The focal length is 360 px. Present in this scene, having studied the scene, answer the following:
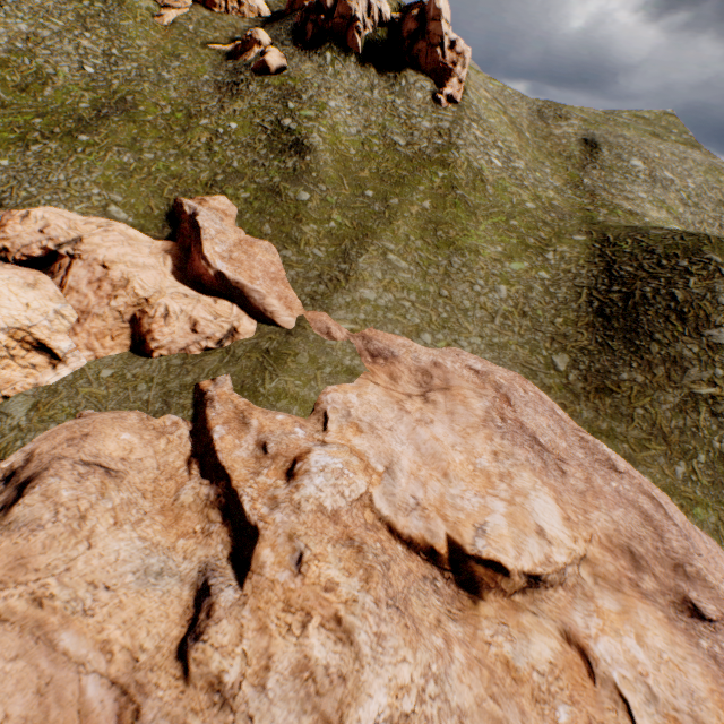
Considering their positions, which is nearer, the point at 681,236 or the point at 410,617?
the point at 410,617

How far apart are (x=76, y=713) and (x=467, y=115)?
5877cm

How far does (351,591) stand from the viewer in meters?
13.2

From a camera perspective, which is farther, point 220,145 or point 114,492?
point 220,145

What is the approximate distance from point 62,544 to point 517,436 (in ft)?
71.9

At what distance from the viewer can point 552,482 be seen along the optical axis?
1966 cm

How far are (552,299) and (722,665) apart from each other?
23.7 metres

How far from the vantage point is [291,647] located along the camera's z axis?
1187 cm

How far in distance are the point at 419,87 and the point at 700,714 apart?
58893mm

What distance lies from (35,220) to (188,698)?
106 ft

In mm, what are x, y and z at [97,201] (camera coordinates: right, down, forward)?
(-23510, -14247, 32219)

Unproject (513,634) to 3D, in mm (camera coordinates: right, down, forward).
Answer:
(6232, 11226, 14938)

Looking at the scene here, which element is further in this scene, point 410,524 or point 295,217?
point 295,217

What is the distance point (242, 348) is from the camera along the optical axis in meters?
24.7

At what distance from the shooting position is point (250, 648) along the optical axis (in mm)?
11734

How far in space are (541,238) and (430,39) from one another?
104ft

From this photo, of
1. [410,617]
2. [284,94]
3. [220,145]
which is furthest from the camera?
[284,94]

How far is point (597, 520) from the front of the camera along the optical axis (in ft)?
61.2

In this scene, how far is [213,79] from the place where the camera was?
45438 millimetres

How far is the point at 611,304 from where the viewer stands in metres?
28.5

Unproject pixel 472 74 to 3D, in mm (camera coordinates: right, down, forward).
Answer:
(18396, -48017, 60375)

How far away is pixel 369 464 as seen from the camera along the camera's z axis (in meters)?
18.8

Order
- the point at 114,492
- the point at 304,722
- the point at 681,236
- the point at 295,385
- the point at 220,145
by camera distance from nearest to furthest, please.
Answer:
the point at 304,722 < the point at 114,492 < the point at 295,385 < the point at 681,236 < the point at 220,145
